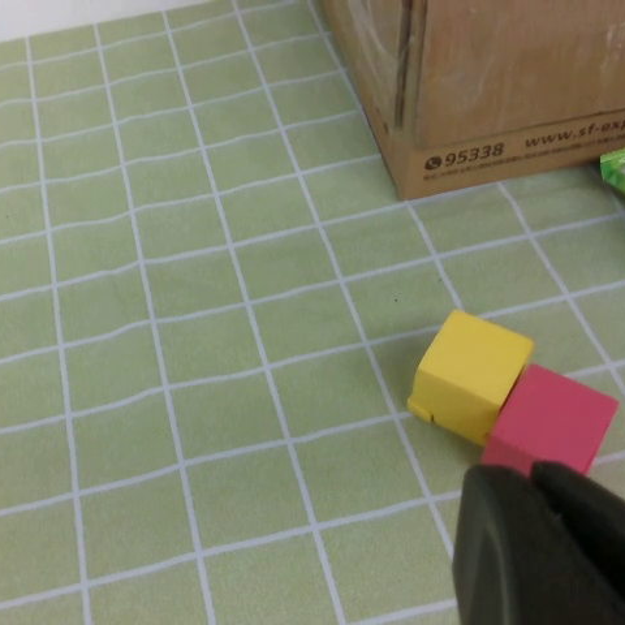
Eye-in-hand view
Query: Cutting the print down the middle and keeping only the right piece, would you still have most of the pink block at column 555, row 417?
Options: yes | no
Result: yes
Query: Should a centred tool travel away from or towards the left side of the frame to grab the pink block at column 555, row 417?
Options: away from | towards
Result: away from
